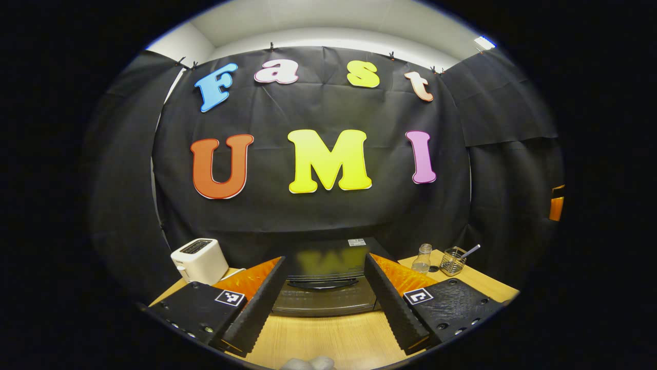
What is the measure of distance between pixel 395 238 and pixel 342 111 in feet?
2.162

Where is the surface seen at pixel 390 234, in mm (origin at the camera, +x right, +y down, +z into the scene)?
(269, 215, 630)

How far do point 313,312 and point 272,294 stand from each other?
30.6 centimetres

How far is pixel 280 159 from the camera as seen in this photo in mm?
581

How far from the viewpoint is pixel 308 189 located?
58.9cm

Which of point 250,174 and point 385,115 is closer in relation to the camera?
point 250,174

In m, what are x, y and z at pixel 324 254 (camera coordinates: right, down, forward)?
(-0.005, 0.172, 0.351)

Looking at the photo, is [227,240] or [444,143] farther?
[444,143]

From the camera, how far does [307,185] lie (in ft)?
1.936

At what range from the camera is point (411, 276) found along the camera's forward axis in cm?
9.2

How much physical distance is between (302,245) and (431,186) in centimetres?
62.7

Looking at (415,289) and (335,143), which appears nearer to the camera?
(415,289)

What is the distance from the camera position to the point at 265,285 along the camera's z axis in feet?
0.280

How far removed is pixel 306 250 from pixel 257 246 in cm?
28.4

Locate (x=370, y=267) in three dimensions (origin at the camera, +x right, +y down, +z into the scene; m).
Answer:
(0.038, 0.077, 0.123)

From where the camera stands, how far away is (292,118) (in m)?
0.589

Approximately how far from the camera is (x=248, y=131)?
1.846 ft

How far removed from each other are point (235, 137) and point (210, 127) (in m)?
0.157

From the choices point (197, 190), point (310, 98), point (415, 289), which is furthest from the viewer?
point (310, 98)

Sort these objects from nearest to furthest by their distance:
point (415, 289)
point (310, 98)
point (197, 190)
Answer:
point (415, 289) → point (197, 190) → point (310, 98)

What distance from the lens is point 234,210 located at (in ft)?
1.789

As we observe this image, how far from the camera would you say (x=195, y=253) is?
1.109ft

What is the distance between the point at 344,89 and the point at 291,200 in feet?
1.949
